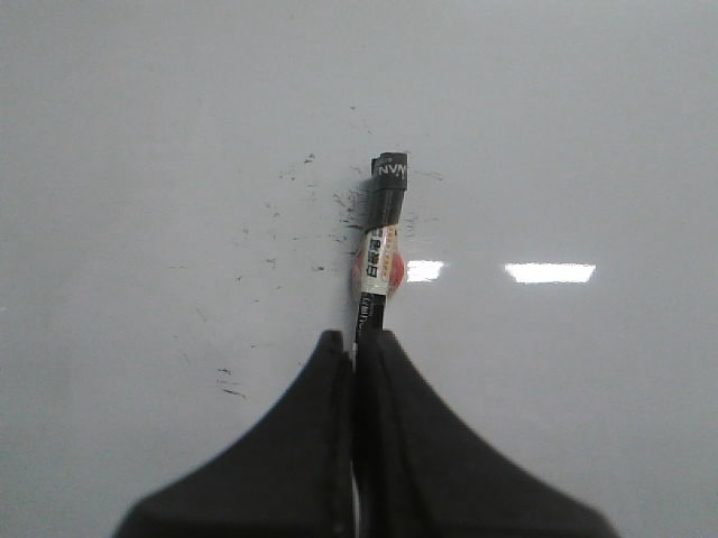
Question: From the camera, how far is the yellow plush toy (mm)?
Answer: Not in frame.

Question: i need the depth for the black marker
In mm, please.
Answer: 303 mm.

